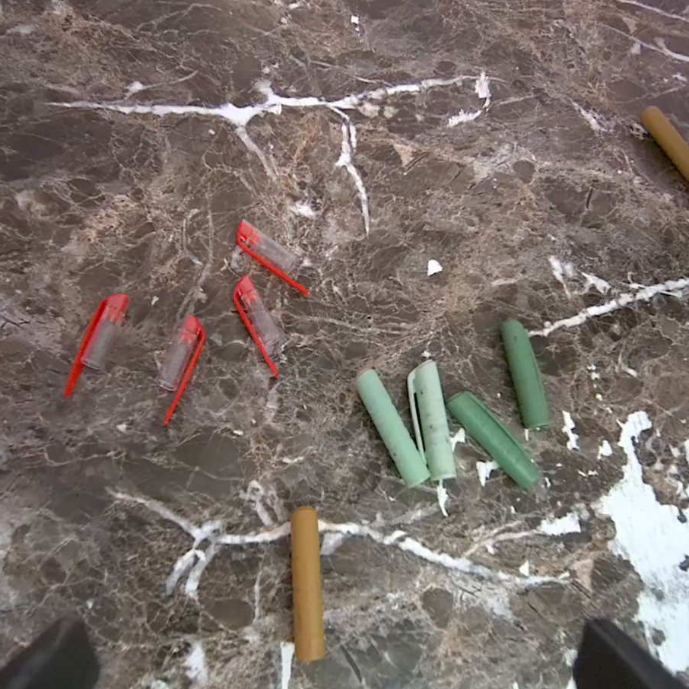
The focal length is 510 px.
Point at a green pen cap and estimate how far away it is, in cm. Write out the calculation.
Location: (472, 414)
Opposite edges: (454, 395), (535, 484)
Size in the image = sqrt((535 - 454)^2 + (484 - 395)^2) = 120 px
True size ≈ 6.0 cm
Distance = focal length * true size / size in the image = 510 * 6.0 / 120 = 25.5 cm
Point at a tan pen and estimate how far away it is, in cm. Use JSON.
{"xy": [655, 119], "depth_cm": 36.9}
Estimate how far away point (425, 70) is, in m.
0.347
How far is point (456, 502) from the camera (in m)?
0.266
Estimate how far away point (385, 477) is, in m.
0.261
